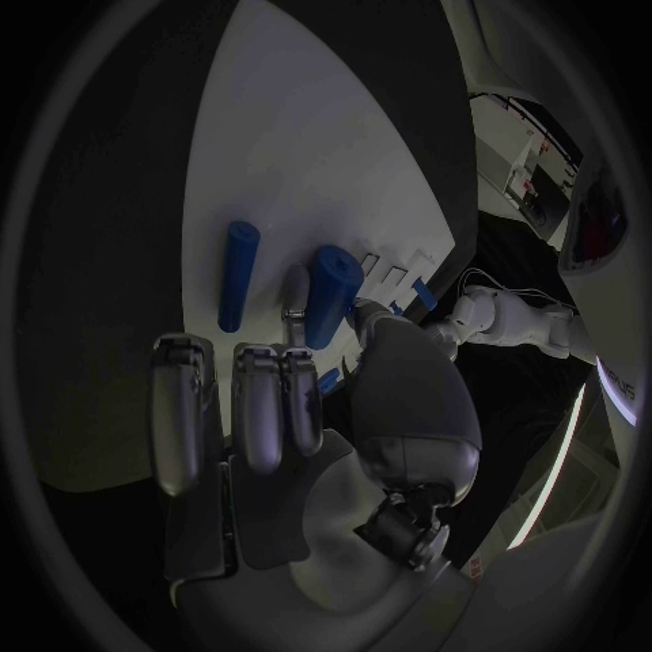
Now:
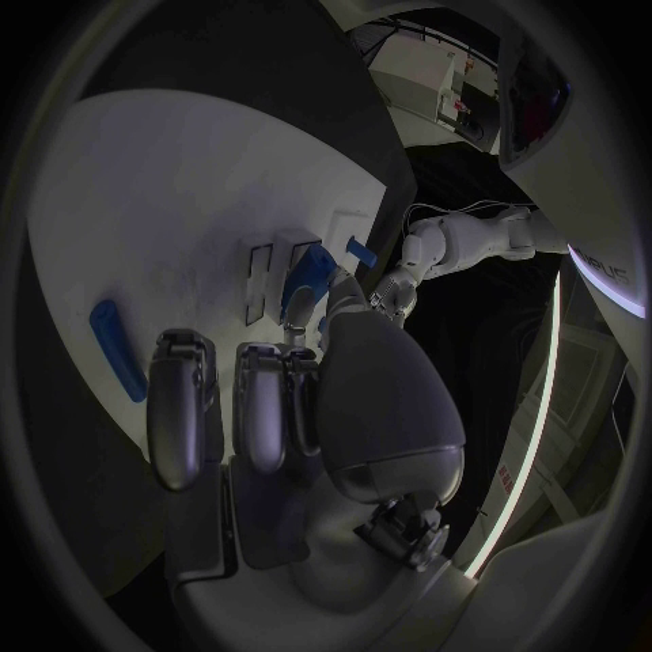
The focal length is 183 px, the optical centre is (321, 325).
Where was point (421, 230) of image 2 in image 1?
[476, 295]
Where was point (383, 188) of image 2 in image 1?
[453, 244]
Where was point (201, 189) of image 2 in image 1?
[351, 181]
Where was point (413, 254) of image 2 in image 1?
[464, 314]
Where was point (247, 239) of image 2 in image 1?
[360, 241]
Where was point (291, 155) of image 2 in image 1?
[410, 190]
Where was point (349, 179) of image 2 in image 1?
[435, 227]
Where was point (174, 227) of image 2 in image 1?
[321, 198]
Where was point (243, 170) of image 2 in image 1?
[380, 184]
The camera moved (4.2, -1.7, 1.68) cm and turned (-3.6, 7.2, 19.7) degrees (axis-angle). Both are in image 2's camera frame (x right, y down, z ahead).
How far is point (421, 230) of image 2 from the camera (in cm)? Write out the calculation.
Same point in image 1: (476, 295)
Lens distortion: too large to triangulate
Estimated depth ≈ 32.9 cm
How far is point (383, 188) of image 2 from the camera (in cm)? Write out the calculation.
Same point in image 1: (453, 244)
Lens distortion: too large to triangulate
Estimated depth ≈ 26.8 cm
